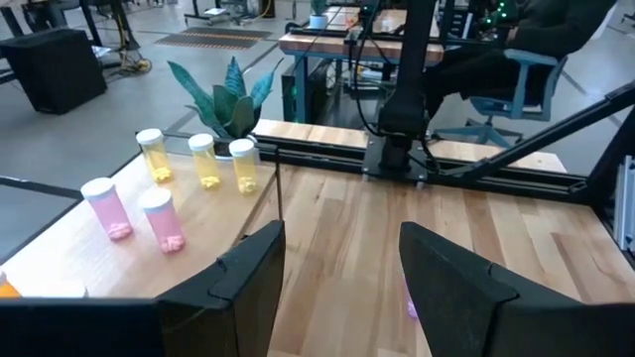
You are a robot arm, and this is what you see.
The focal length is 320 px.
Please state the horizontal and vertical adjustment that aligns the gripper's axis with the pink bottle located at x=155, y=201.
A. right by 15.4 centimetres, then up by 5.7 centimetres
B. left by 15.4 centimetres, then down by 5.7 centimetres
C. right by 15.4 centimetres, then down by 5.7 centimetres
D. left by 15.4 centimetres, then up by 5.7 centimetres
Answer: B
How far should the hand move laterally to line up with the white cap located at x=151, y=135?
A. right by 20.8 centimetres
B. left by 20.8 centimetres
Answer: B
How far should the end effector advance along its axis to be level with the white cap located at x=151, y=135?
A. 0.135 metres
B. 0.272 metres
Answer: B
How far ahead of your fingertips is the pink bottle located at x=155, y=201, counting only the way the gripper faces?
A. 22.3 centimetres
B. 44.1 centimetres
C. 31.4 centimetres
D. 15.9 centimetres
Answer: D
